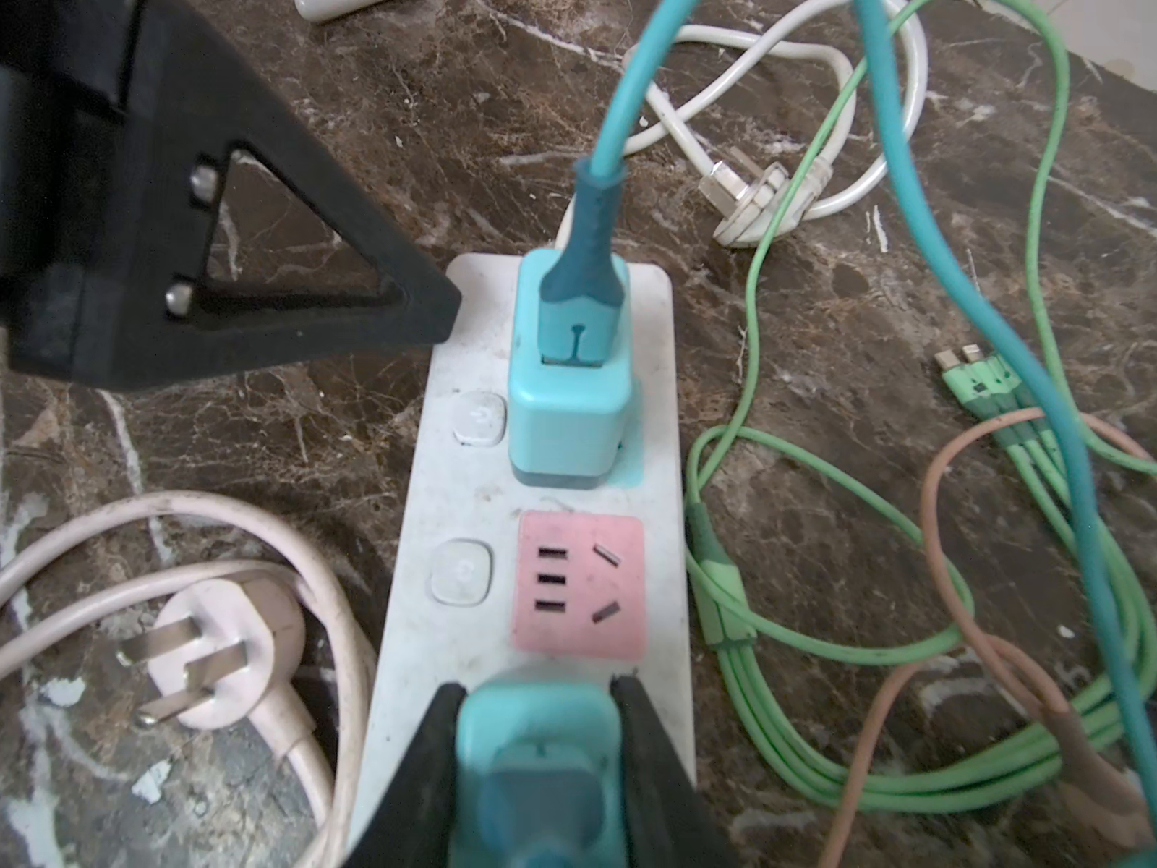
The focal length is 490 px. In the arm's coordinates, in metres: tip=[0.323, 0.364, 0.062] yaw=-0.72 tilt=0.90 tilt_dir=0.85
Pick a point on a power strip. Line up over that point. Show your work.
Power strip: at (446, 640)
Spot straight below the gripper: (533, 706)
Error right in the image ≈ -0.022 m
Error up in the image ≈ 0.013 m
Image right, in the arm's axes = (cos(yaw), sin(yaw)) = (cos(-0.72), sin(-0.72)) = (0.752, -0.659)
Image up, in the arm's axes = (-sin(yaw), cos(yaw)) = (0.659, 0.752)
Move = error right × image right + error up × image up = -0.022 × (0.752, -0.659) + 0.013 × (0.659, 0.752) = (-0.008, 0.024) m
Target = tip + move = (0.323, 0.364) + (-0.008, 0.024) = (0.315, 0.388) m
Distance to move = √((-0.008)² + 0.024²) = 0.025 m
Lined up already (within 0.02 m)? 0.025 ≥ 0.02, so no
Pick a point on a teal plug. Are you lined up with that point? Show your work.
Teal plug: at (581, 284)
Spot straight below the gripper: (533, 706)
Error right in the image ≈ 0.009 m
Error up in the image ≈ 0.062 m
Image right, in the arm's axes = (cos(yaw), sin(yaw)) = (cos(-0.72), sin(-0.72)) = (0.752, -0.659)
Image up, in the arm's axes = (-sin(yaw), cos(yaw)) = (0.659, 0.752)
Move = error right × image right + error up × image up = 0.009 × (0.752, -0.659) + 0.062 × (0.659, 0.752) = (0.048, 0.041) m
Target = tip + move = (0.323, 0.364) + (0.048, 0.041) = (0.371, 0.405) m
Distance to move = √(0.048² + 0.041²) = 0.063 m
Lined up (within 0.02 m)? 0.063 ≥ 0.02, so no
